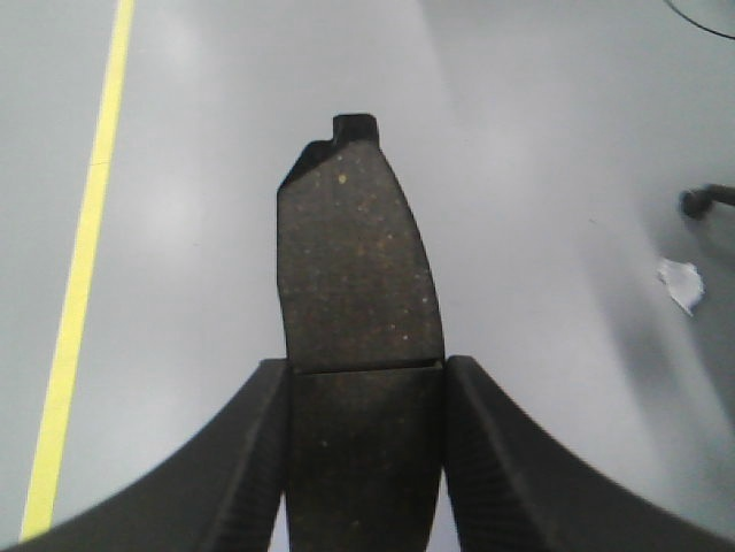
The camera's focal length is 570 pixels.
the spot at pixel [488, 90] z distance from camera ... 64.9 inches
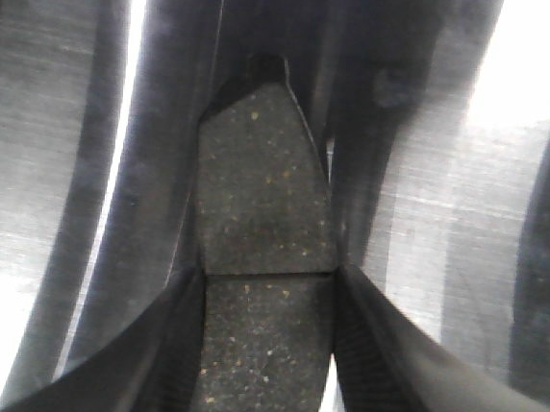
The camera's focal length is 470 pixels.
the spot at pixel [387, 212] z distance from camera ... 6.0 inches
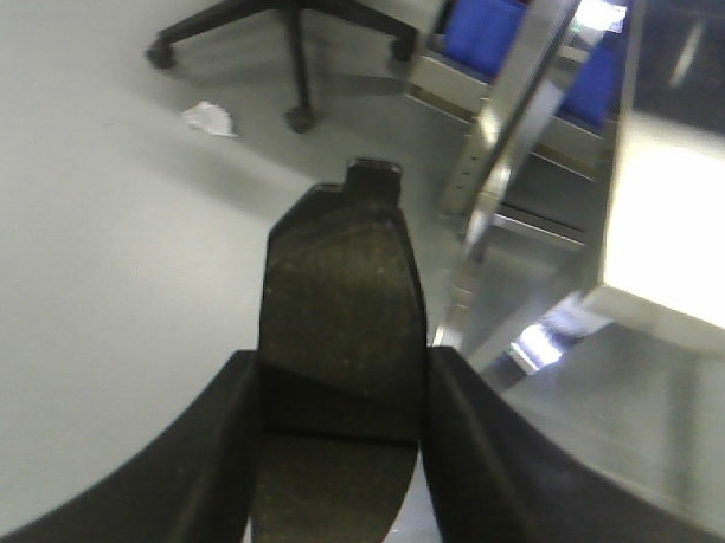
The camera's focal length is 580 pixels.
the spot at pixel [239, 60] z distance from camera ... 53.3 inches
